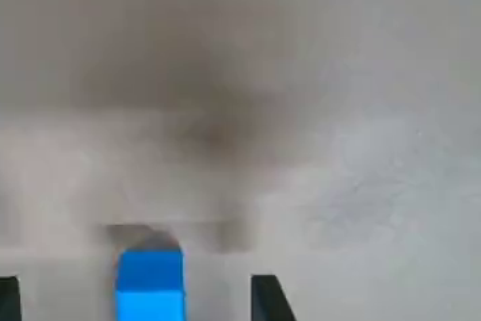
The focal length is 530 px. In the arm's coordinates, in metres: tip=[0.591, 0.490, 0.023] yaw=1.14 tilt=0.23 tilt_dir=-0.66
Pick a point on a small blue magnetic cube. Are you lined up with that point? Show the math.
Small blue magnetic cube: at (148, 318)
Spot straight below the gripper: (139, 288)
Gap right in the picture ~ 0.003 m
Gap up in the picture ~ -0.003 m
Picture right, in the arm's axes = (cos(yaw), sin(yaw)) = (cos(1.14), sin(1.14)) = (0.418, 0.909)
Picture up, in the arm's axes = (-sin(yaw), cos(yaw)) = (-0.909, 0.418)
Move = gap right * picture right + gap up * picture up = 0.003 * (0.418, 0.909) + (-0.003) * (-0.909, 0.418) = (0.004, 0.001) m
New position = tip + move = (0.591, 0.490) + (0.004, 0.001) = (0.595, 0.491) m
Length of the move = sqrt(0.004**2 + 0.001**2) = 0.004 m
Lined up (within 0.02 m)? 0.004 < 0.02, so yes
